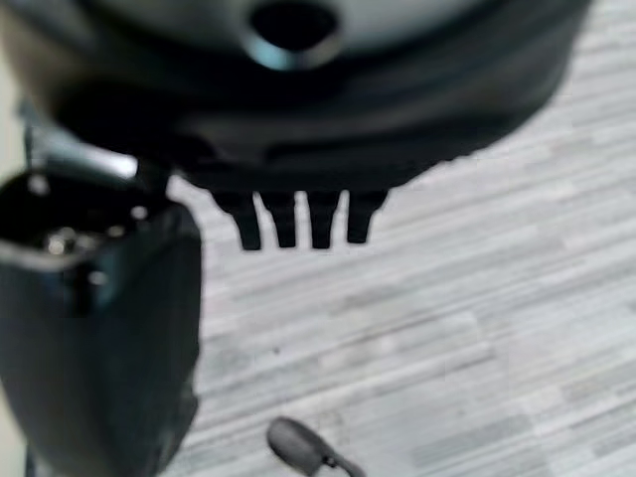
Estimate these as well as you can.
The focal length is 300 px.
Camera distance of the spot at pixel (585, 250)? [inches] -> It's about 26.7in away.
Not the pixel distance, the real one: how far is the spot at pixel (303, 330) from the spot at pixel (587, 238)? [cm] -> The distance is about 68.0cm.
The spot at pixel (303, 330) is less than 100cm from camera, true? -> yes
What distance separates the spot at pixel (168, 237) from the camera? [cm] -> The spot at pixel (168, 237) sits about 6.5cm away.
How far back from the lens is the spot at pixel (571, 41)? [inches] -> About 2.2in.
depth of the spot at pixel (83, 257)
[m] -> 0.051m or so.
